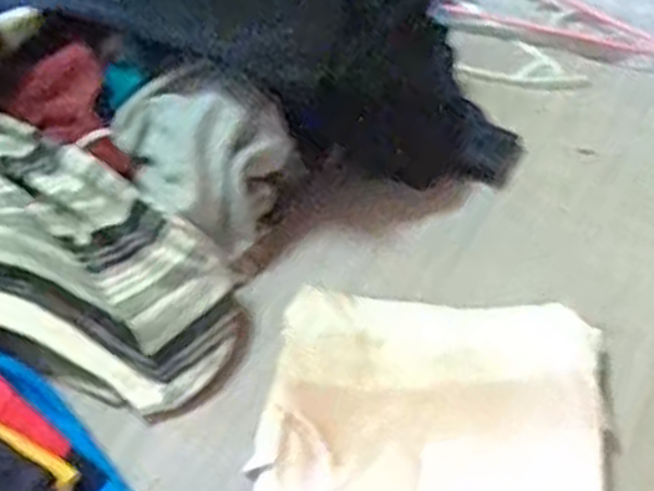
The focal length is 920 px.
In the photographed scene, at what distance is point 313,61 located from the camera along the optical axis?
77.6cm

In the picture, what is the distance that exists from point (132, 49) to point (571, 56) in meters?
0.459

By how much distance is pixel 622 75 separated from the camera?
3.169 ft

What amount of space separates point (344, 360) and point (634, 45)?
513mm

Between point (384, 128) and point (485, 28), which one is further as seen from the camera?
point (485, 28)

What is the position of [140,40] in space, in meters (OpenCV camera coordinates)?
(-0.149, -0.162, 0.779)

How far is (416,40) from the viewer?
0.873 metres

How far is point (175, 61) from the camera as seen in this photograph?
2.545 feet

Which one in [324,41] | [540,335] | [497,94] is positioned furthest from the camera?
[497,94]

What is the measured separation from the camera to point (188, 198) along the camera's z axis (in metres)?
0.734

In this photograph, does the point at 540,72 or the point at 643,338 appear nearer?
the point at 643,338

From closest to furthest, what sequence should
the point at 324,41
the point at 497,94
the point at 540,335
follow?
the point at 540,335 < the point at 324,41 < the point at 497,94

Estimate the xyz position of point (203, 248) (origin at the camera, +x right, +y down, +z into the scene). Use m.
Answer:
(-0.095, 0.004, 0.725)

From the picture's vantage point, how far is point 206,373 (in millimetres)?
706

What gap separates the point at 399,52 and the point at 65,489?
48.0cm

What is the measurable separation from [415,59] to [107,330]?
1.233 feet

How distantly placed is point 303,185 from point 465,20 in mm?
300

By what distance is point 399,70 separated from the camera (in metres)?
0.856

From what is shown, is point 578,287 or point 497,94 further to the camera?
point 497,94

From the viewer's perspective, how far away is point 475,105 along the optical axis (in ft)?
2.964

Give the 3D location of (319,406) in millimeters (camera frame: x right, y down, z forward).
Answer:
(-6, 122, 690)

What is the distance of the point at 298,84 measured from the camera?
77.6 cm

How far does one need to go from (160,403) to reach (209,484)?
0.257 ft
